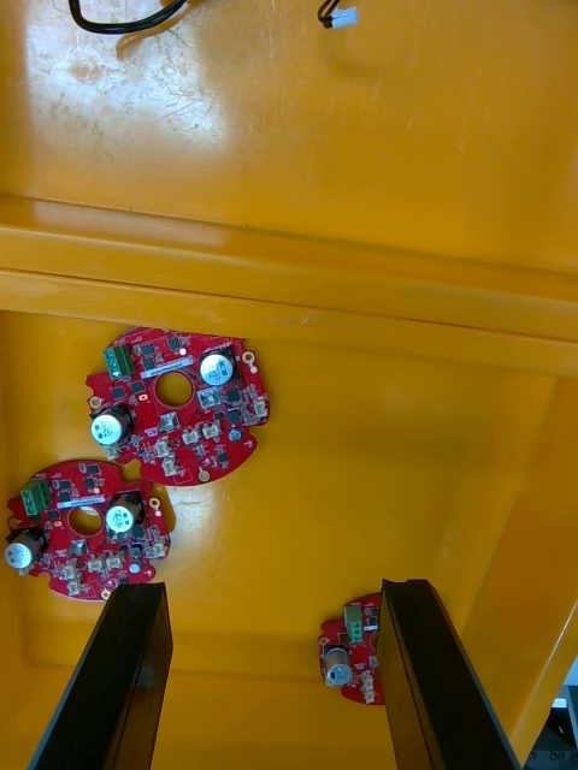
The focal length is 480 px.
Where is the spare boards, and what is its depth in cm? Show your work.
Location: (176, 403)
Endpoints: (89, 398), (266, 419)
Apparent span = √((266 - 89)² + (419 - 398)²) = 178 px
True span ≈ 9.4 cm
Depth = focal length × true span / apparent span = 480 × 9.4 / 178 = 25.3 cm
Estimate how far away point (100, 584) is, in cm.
28.7
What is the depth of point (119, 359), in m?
0.237
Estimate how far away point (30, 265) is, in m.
0.169
